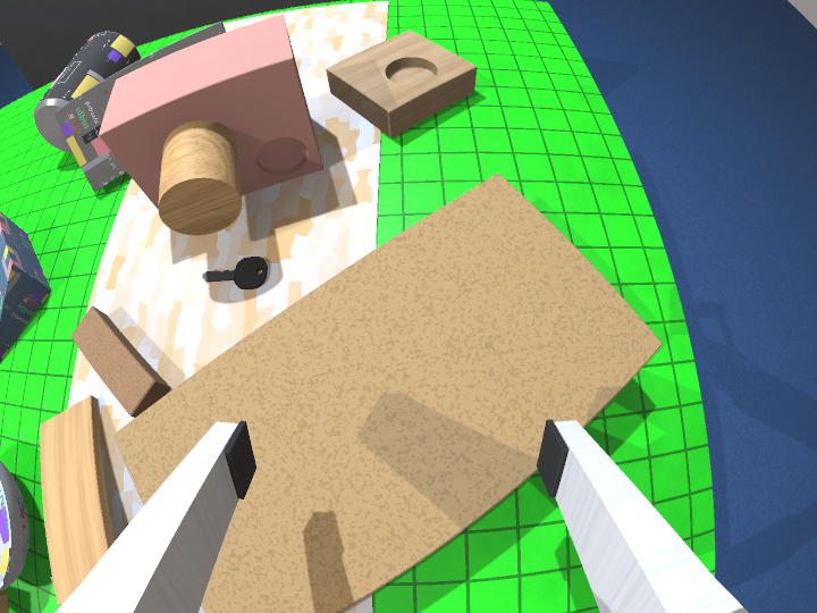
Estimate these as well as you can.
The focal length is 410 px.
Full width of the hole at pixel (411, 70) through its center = 3.8 cm
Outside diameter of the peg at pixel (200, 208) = 4.5 cm
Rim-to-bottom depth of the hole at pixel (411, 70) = 0.9 cm
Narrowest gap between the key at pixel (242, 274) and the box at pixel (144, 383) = 6.1 cm
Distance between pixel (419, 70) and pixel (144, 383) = 27.8 cm
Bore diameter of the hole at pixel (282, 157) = 3.3 cm
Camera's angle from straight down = 23 deg
